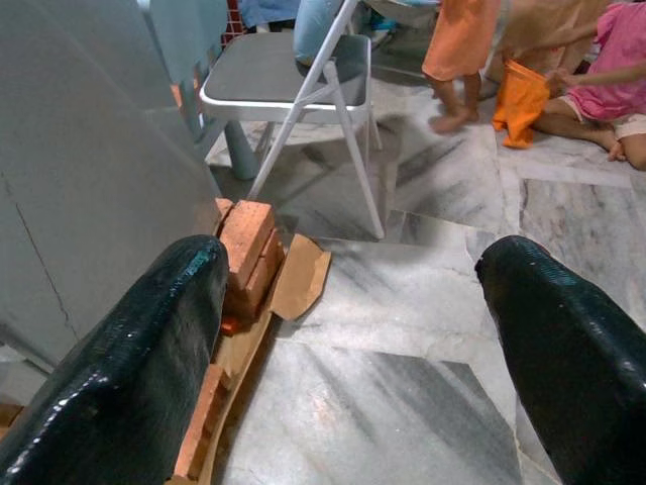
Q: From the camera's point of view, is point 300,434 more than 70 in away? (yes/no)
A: no
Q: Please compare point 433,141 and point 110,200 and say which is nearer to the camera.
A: point 110,200
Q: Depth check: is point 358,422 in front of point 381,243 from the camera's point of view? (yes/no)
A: yes
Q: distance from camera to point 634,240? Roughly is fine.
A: 42 in
